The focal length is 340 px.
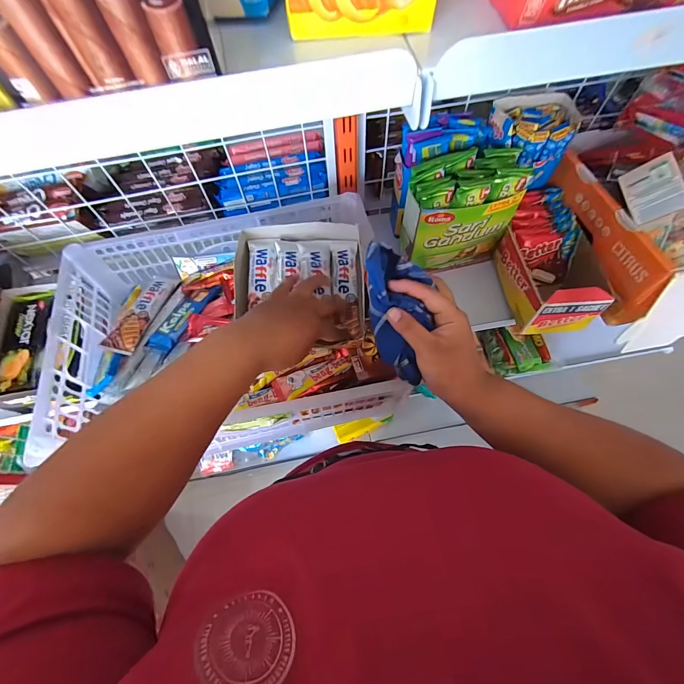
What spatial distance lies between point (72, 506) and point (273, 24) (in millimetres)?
352

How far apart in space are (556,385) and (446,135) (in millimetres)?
1106

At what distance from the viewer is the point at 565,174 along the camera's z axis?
1.795 feet

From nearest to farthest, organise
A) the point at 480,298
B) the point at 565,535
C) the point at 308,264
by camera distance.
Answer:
the point at 565,535 < the point at 308,264 < the point at 480,298

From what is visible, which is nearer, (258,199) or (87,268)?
(87,268)

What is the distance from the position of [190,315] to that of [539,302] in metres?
0.503

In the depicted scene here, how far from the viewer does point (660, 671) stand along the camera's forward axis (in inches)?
5.63

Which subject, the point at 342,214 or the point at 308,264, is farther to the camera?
the point at 342,214

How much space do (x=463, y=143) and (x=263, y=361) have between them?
1.426ft

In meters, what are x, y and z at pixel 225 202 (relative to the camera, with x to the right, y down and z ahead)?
(-0.213, -0.254, 0.612)

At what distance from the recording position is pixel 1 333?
20.83 inches

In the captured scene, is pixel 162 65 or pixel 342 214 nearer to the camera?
pixel 162 65

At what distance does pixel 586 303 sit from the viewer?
1.533 feet

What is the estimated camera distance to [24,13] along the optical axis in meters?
0.149

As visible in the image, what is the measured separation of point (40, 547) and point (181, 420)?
0.108m

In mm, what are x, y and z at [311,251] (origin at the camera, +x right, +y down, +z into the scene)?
(-43, -125, 463)

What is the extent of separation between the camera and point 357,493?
27.2cm

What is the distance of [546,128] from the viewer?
491 millimetres

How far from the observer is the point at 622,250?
0.477m

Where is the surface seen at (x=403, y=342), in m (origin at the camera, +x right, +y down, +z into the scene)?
(0.063, 0.000, 0.346)

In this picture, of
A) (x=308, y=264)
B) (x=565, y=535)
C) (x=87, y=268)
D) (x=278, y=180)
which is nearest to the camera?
(x=565, y=535)

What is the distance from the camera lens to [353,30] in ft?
0.711

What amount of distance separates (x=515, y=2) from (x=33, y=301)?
0.717 meters
